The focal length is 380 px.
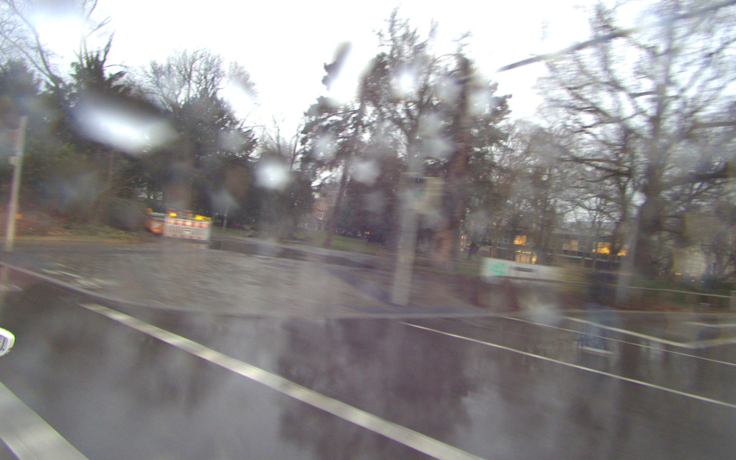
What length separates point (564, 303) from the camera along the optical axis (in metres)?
12.6

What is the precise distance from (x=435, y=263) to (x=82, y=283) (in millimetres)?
19006

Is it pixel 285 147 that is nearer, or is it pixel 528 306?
pixel 528 306

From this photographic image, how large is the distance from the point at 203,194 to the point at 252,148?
8402 millimetres

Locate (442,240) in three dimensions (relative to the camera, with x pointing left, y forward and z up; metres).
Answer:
(-4.56, 23.61, -0.02)

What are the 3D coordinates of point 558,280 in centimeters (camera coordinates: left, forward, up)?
(-710, 1422, -146)

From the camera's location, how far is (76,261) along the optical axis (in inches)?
399

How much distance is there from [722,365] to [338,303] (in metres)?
7.71

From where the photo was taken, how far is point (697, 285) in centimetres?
2381

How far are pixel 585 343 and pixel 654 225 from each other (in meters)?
17.9

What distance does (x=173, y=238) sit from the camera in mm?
19456

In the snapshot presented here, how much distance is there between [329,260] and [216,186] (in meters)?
16.3

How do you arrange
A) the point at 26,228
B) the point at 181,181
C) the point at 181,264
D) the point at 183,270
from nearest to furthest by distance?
the point at 183,270 < the point at 181,264 < the point at 26,228 < the point at 181,181

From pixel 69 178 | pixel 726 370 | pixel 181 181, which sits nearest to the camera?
pixel 726 370

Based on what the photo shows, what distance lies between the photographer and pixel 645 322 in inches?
607

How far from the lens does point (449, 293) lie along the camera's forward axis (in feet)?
42.7

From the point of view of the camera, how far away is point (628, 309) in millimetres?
14293

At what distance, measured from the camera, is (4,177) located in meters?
13.9

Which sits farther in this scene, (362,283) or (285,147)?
(285,147)

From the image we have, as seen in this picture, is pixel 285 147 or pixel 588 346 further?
pixel 285 147

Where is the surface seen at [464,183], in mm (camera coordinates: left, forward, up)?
(-5767, 22982, 3310)

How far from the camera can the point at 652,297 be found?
1722 centimetres

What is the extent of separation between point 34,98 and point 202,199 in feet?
89.1
